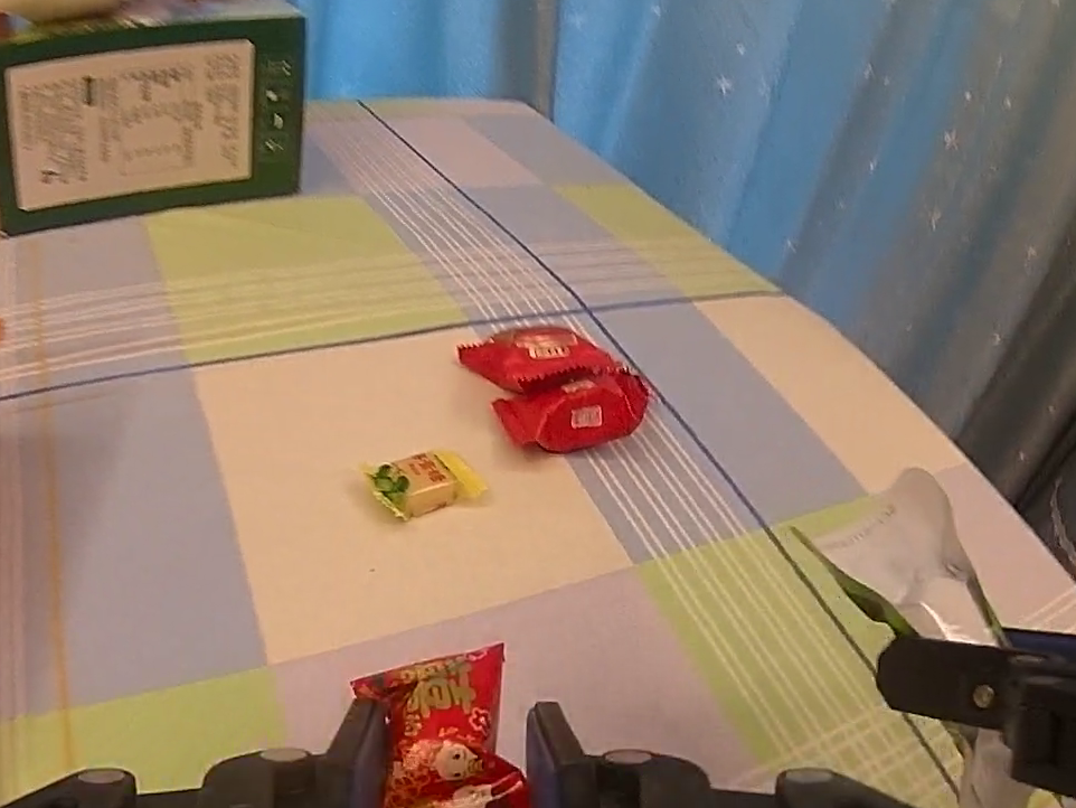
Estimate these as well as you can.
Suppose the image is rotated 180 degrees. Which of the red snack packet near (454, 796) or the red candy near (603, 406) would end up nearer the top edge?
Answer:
The red snack packet.
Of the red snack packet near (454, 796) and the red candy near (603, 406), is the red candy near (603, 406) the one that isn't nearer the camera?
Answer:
Yes.
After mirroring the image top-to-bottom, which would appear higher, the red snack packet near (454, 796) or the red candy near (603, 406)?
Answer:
The red snack packet.
